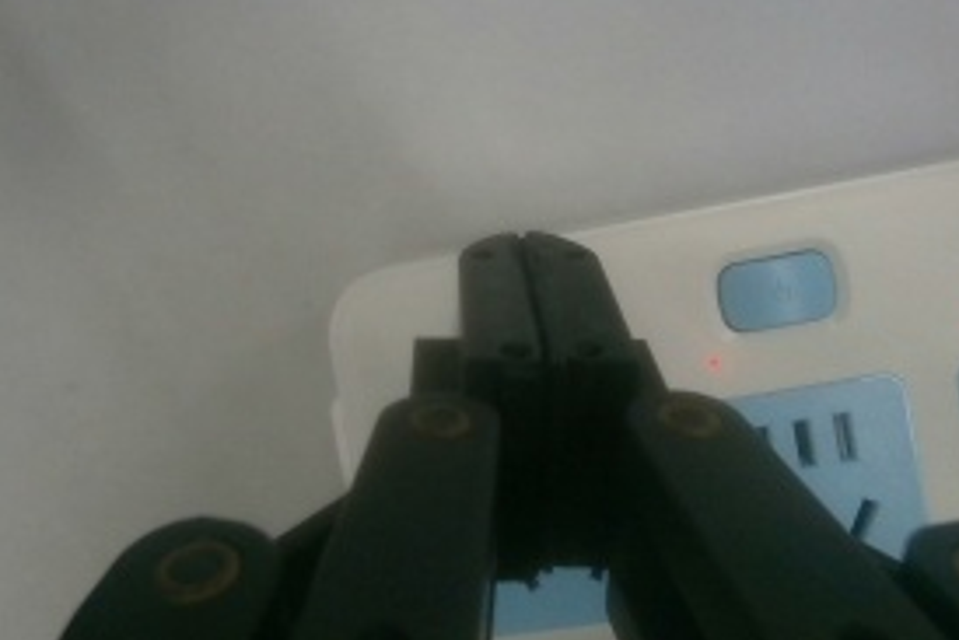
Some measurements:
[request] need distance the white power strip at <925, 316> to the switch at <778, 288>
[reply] 2.3 cm
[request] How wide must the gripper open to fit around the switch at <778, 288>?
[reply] 1.1 cm
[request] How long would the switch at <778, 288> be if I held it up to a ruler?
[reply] 1.9 cm
